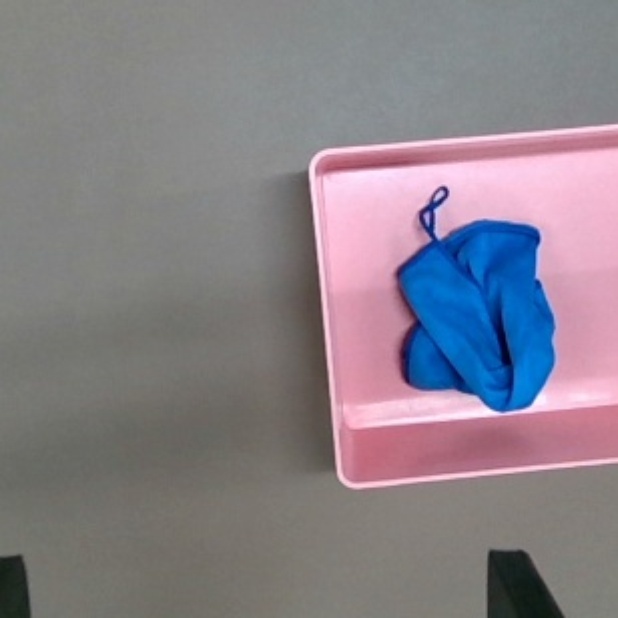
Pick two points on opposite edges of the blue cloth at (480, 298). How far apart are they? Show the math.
Actual size ≈ 10.9 cm
Endpoints: (406, 298), (544, 298)
Size in pixels = 544 - 406 = 138 px
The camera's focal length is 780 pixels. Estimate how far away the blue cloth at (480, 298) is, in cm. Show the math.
Distance from the camera = focal length * actual size / size in pixels = 780 * 10.9 / 138 = 61.6 cm
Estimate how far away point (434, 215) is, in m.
0.624
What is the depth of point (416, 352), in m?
0.610
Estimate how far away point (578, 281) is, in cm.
63.3
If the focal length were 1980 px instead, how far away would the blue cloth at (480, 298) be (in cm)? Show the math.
Distance from the camera = focal length * actual size / size in pixels = 1980 * 10.9 / 138 = 156.4 cm
